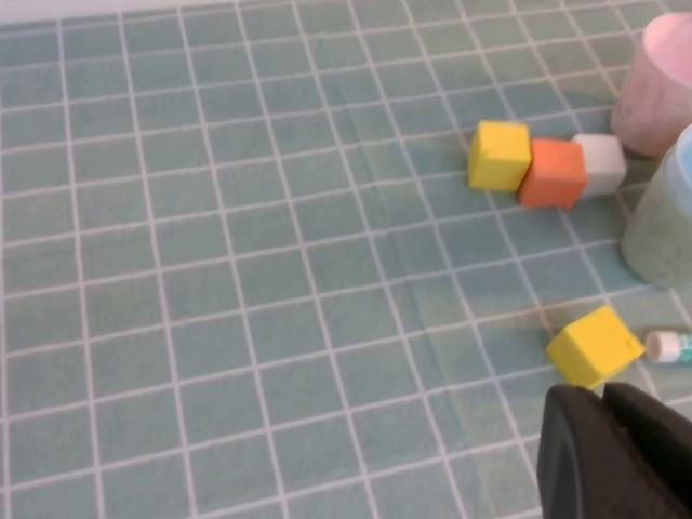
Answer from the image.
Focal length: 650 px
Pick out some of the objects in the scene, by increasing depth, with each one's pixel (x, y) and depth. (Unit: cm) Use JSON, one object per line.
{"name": "yellow cube", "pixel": [591, 349], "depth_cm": 38.8}
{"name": "green marker", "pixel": [661, 346], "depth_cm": 41.5}
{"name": "orange cube", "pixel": [556, 175], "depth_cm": 45.2}
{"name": "yellow cube", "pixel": [500, 152], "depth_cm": 45.8}
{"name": "pink cup", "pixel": [653, 107], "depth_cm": 47.0}
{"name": "white cube", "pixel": [606, 164], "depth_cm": 47.1}

